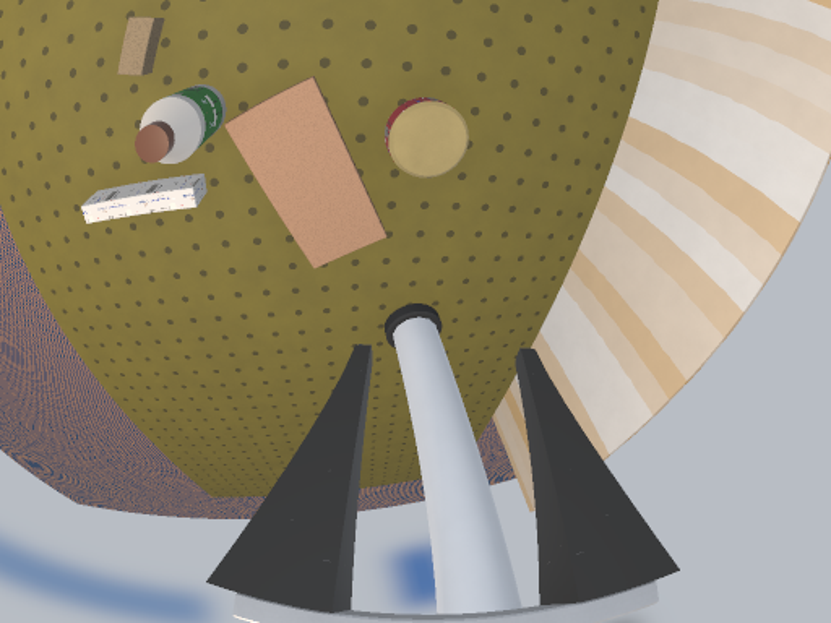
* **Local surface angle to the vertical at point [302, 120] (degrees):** 90°
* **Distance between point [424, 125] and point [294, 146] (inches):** 5.1 inches
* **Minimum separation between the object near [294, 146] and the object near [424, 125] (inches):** 1.5 inches
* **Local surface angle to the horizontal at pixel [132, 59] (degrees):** 0°
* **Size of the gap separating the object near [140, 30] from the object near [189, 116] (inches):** 1.7 inches
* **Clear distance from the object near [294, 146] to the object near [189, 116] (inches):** 0.2 inches
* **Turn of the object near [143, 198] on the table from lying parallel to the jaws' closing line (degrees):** 7°
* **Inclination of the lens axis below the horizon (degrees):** 44°
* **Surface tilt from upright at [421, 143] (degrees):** 90°
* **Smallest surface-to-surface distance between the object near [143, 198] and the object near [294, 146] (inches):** 2.2 inches
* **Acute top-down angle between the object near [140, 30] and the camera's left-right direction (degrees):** 66°
